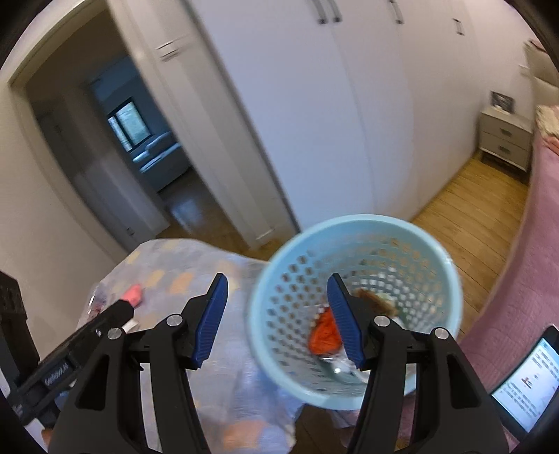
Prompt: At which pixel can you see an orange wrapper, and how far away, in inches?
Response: [323, 334], 14.4 inches

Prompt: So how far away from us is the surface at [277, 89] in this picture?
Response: The depth is 17.9 inches.

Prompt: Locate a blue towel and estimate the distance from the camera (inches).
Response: There isn't a blue towel in this view.

